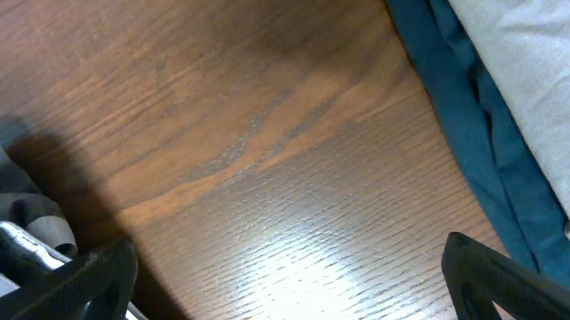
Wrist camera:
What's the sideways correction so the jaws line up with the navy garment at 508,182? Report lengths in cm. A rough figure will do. 14 centimetres to the right
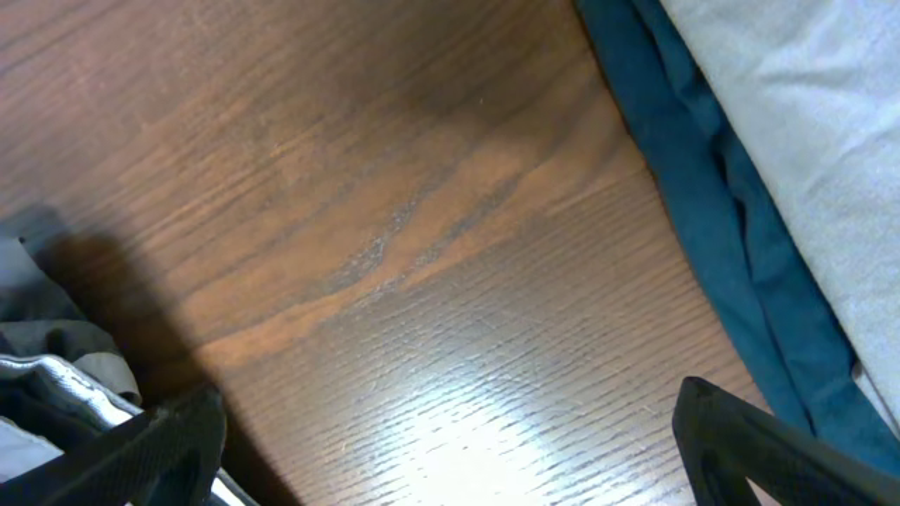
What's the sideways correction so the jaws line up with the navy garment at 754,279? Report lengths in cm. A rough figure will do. 13 centimetres to the right
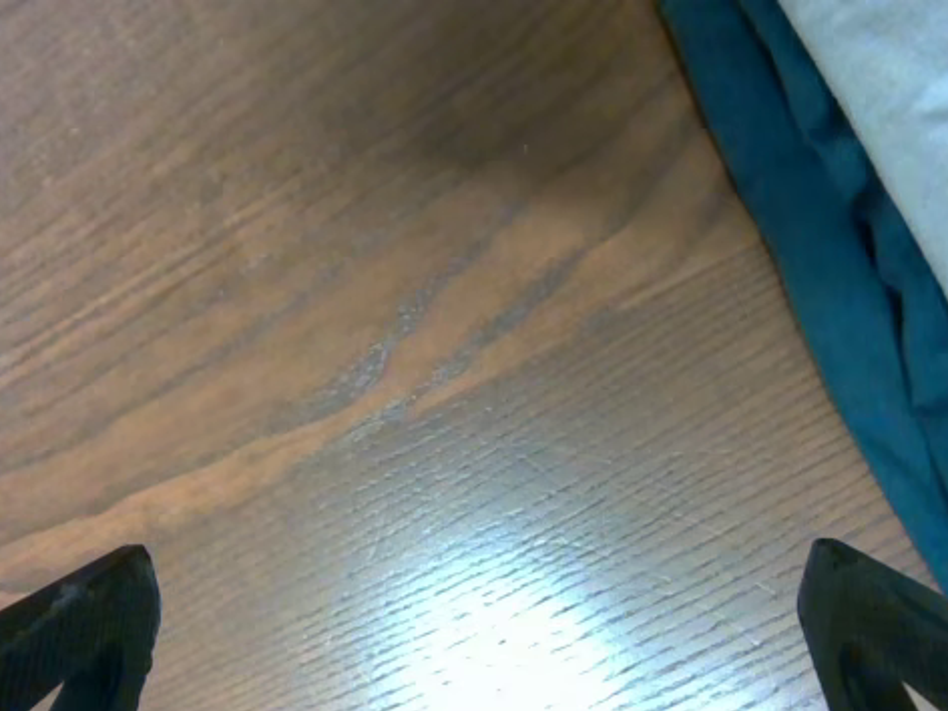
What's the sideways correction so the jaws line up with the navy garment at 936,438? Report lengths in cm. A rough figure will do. 14 centimetres to the right
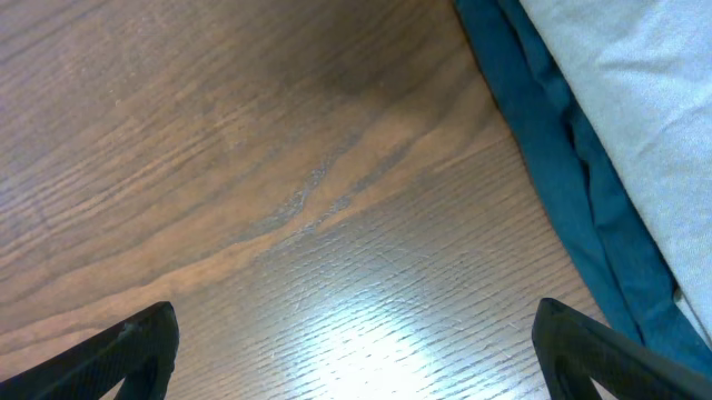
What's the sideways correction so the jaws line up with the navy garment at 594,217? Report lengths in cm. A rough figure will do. 13 centimetres to the right
